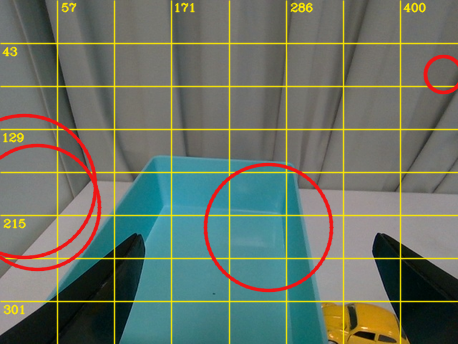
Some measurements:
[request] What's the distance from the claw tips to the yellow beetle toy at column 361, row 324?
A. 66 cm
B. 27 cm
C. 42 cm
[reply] B.
